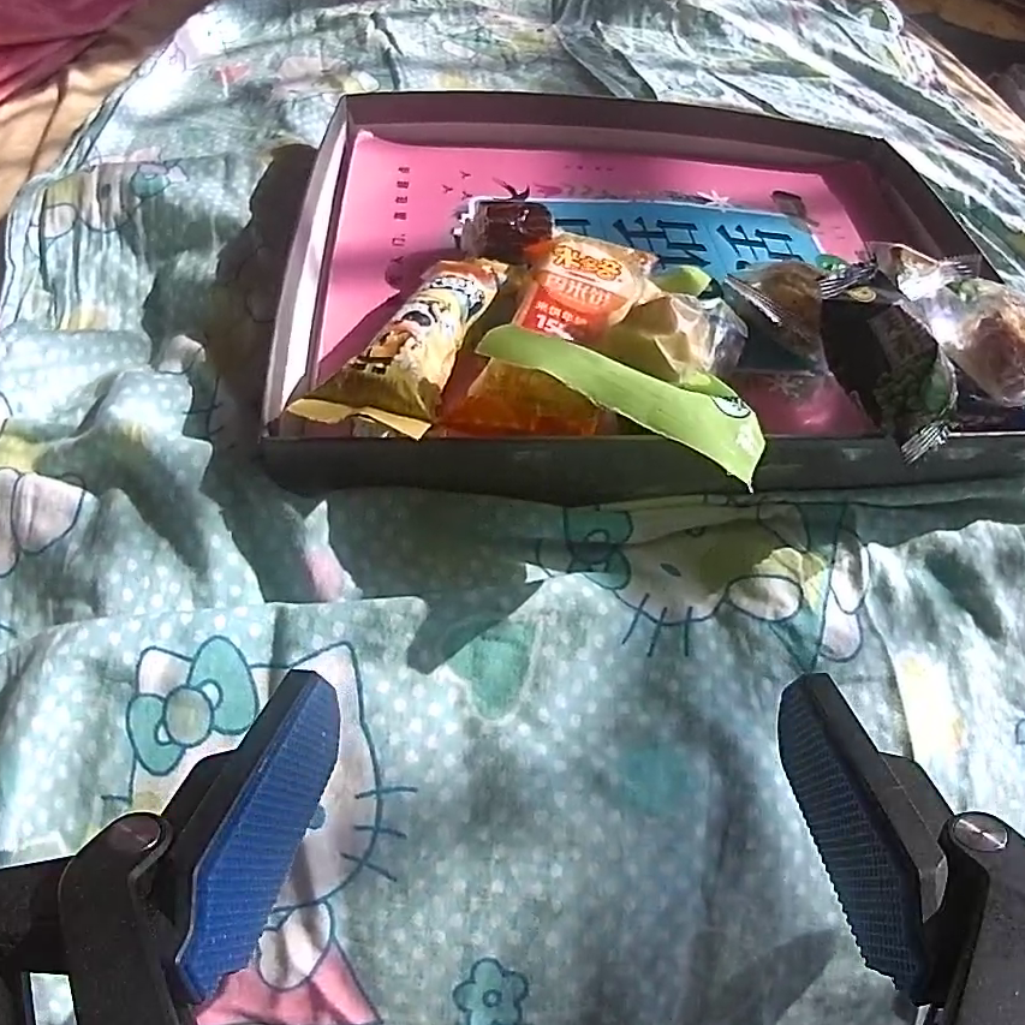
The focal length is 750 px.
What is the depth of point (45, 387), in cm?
21.8
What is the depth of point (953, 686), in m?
0.217
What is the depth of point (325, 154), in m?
0.288
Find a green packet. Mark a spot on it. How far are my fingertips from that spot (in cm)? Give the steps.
Where the fingertips would meet: at (564, 681), depth ≈ 13.1 cm
Green packet: at (703, 416), depth ≈ 18.6 cm
Forward = object depth - fingertip depth = 18.6 - 13.1 = 5.5 cm
Right of the fingertips ≈ 3.5 cm
Down from the fingertips ≈ -5.3 cm
Distance = √(forward² + right² + down²) = √(5.5² + 3.5² + (-5.3)²) = 8.4 cm
